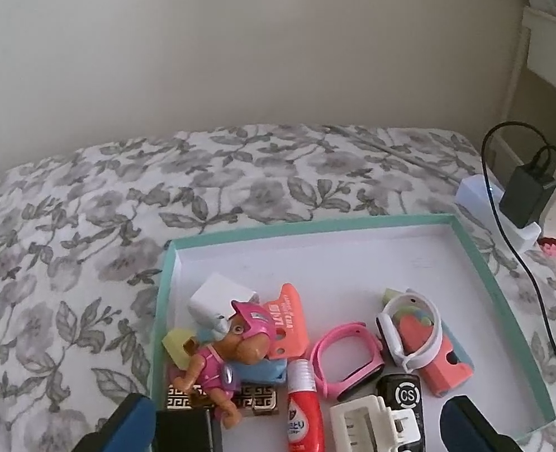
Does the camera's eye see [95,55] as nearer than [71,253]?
No

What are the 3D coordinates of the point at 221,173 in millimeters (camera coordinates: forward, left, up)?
(452, 75, 71)

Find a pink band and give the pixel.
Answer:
(347, 361)

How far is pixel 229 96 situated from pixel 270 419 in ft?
1.69

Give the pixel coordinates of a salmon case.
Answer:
[448, 366]

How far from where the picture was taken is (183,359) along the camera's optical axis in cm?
22.9

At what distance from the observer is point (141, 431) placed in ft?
0.28

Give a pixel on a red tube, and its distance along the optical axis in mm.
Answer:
(304, 428), 187 mm

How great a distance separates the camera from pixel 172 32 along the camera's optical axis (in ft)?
1.61

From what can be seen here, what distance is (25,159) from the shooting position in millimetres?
605

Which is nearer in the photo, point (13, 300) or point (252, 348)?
point (252, 348)

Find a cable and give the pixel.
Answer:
(547, 326)

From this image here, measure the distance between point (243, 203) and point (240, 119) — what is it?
10.26 inches

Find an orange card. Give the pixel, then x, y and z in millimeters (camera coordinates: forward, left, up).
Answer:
[289, 319], at (245, -8, -68)

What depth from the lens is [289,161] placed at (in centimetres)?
46.7

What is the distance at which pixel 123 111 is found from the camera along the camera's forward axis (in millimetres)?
572

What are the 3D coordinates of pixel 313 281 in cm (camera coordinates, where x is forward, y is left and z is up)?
(30.7, -3.2, -5.0)

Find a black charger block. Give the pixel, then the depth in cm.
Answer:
(189, 447), 17.2 cm

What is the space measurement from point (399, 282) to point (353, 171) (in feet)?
0.62

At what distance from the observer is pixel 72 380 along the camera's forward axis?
0.792 feet

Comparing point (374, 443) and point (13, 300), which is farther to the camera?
point (13, 300)

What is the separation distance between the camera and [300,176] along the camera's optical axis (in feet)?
1.44

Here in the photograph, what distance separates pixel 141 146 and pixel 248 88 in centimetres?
20.3
